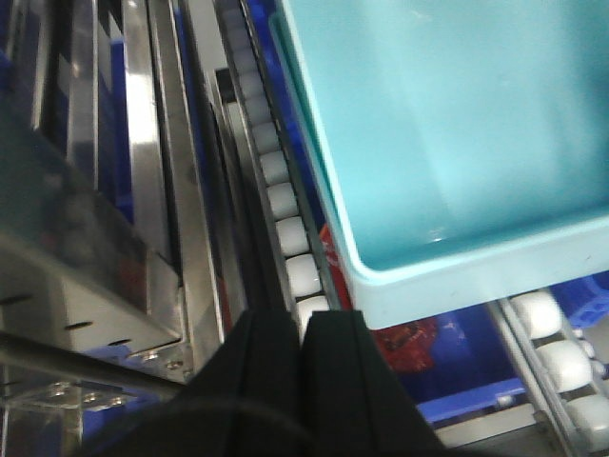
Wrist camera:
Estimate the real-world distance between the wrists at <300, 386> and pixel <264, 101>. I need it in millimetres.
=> Approximately 405 mm.
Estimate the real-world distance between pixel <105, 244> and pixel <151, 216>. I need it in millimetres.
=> Approximately 141 mm.
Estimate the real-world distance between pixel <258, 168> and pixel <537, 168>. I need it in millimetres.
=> Approximately 219 mm.
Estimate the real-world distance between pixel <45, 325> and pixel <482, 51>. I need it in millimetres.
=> Approximately 331 mm.
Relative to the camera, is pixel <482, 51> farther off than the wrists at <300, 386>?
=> Yes
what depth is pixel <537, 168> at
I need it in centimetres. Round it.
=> That's 32 cm.
